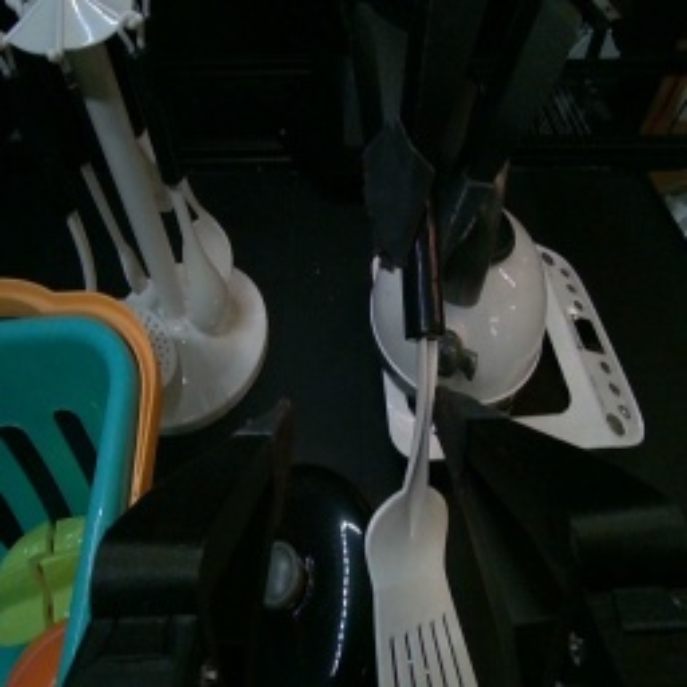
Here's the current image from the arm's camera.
Looking at this photo, would you say point (631,436) is nearer to the camera than point (465,366)?
Answer: nope
How far into the scene is point (106,108), counting from the camera? [mm]
Answer: 219 mm
From the camera's point of view, which is nearer: point (323,519) or point (140,360)?
Answer: point (140,360)
Looking at this photo, what's the depth of point (103,138)? [mm]
Answer: 228 mm
Looking at this photo, what's the depth of point (63,374)? [mm]
Answer: 200 mm
How far are point (631,436) and point (323,519) from each other? [mm]
Answer: 207 mm
